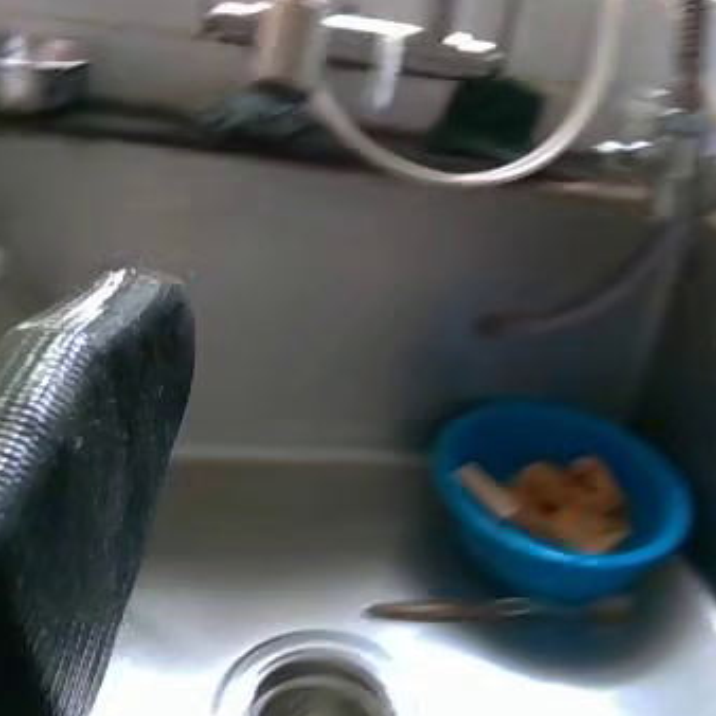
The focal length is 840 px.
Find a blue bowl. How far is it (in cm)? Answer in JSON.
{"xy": [509, 435], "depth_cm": 60.9}
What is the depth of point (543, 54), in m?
0.583
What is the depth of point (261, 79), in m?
0.301
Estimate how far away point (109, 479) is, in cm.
7.4
